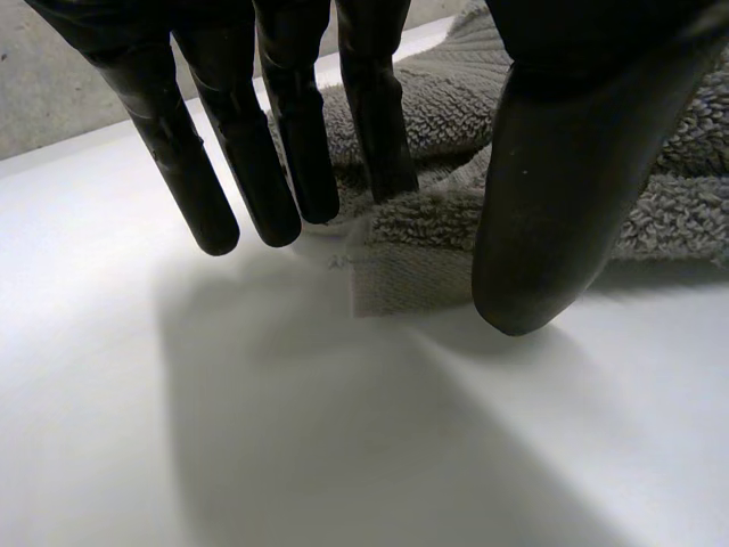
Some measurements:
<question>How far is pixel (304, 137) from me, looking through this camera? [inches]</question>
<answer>Around 5.4 in.</answer>
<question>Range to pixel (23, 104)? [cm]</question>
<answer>About 52.8 cm.</answer>
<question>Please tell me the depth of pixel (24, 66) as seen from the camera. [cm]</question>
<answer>51.4 cm, roughly.</answer>
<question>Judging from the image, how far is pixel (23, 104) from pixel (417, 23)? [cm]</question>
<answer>Estimated: 56.3 cm.</answer>
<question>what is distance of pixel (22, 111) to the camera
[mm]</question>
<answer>I'd estimate 529 mm.</answer>
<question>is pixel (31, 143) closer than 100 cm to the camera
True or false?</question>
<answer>true</answer>
